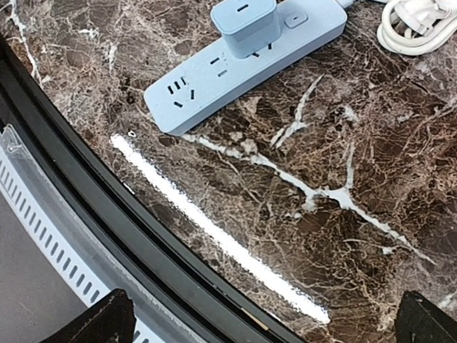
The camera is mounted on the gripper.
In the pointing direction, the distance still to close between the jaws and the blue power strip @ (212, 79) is 17.1 centimetres.
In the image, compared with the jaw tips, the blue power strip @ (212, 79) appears higher.
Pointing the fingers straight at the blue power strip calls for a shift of 4.1 centimetres left and 3.8 centimetres up.
